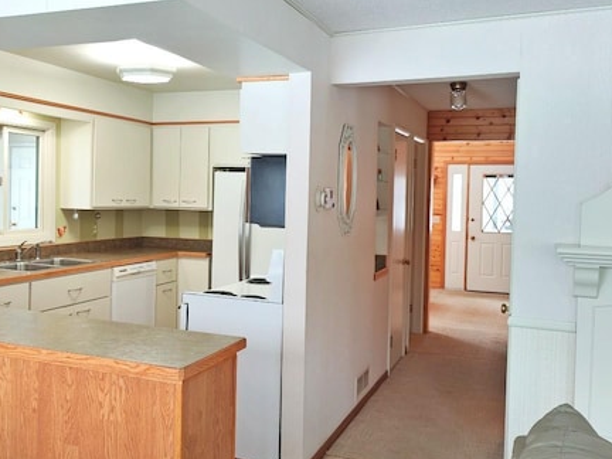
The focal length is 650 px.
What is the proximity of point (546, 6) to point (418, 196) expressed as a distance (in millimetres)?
3847

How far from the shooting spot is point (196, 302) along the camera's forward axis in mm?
3664

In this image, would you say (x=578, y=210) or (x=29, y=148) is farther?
(x=29, y=148)

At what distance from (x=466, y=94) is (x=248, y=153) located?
2.44 metres

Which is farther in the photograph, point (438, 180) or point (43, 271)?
point (438, 180)

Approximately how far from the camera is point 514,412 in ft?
10.6

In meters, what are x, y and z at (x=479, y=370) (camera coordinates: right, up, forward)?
(1.47, -1.20, 5.65)

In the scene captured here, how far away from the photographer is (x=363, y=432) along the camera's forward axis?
13.3 ft

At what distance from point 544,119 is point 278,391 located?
1882 mm

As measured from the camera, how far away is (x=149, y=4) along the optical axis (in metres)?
2.04

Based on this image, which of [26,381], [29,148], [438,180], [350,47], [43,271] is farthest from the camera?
[438,180]

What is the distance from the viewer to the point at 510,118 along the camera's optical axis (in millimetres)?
6523

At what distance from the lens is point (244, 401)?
3499 mm

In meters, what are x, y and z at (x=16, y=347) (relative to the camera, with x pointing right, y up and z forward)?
(-0.99, -0.41, 2.16)

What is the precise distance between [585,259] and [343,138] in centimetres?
150

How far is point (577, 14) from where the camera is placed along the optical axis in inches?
120

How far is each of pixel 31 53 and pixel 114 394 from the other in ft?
9.94

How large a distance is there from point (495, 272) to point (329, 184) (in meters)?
6.96

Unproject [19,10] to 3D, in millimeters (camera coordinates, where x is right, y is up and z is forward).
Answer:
(-999, 764, 2182)

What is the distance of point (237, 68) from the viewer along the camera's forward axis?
10.4ft

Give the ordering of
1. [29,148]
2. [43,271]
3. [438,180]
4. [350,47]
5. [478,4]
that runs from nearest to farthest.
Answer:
[478,4]
[350,47]
[43,271]
[29,148]
[438,180]

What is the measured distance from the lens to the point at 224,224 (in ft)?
17.2

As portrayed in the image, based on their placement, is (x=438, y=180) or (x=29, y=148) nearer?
(x=29, y=148)
